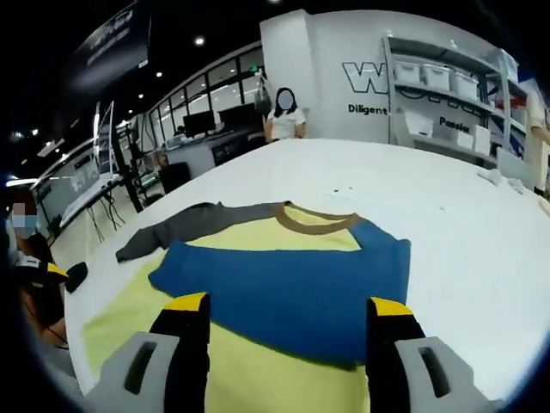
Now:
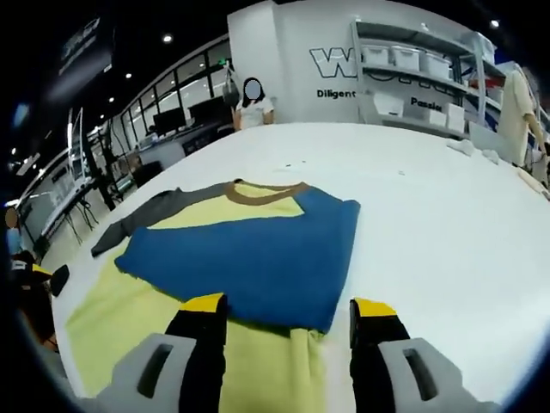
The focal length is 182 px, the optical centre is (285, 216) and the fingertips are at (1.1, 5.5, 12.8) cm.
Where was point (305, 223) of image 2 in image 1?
[362, 260]
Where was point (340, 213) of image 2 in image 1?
[396, 253]
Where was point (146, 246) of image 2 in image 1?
[184, 264]
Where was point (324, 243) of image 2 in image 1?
[382, 283]
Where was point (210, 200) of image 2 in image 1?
[259, 221]
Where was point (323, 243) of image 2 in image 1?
[381, 283]
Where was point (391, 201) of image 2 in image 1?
[435, 240]
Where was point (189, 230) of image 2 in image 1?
[235, 253]
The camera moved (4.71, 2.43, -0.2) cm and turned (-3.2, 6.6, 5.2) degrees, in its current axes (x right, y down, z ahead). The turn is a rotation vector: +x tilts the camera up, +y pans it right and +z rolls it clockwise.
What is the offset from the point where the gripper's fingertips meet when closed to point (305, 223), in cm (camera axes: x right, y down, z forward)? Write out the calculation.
In image 1: (362, 260)
Lens distortion: too large to triangulate
Estimated depth ~ 20.3 cm
Right of the camera = (x - centre x) * depth / focal length = (305 - 285) * 20.3 / 182 = 2.2 cm
Down from the camera = (y - centre y) * depth / focal length = (223 - 216) * 20.3 / 182 = 0.8 cm
From the fingertips = (right, down, depth) - fingertips = (2.2, 0.8, 20.3) - (1.1, 5.5, 12.8) = (1.1, -4.7, 7.5) cm
If I closed now, would that point be between the fingertips? no
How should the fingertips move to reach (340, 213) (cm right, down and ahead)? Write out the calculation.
In image 1: (396, 253)
Lens distortion: too large to triangulate
Estimated depth ~ 20.8 cm
Right of the camera ~ 6.6 cm
Down from the camera ~ -0.3 cm
From the fingertips = (right, down, depth) - fingertips = (6.6, -0.3, 20.8) - (1.1, 5.5, 12.8) = (5.5, -5.8, 8.0) cm
If I closed now, would that point be between the fingertips? no
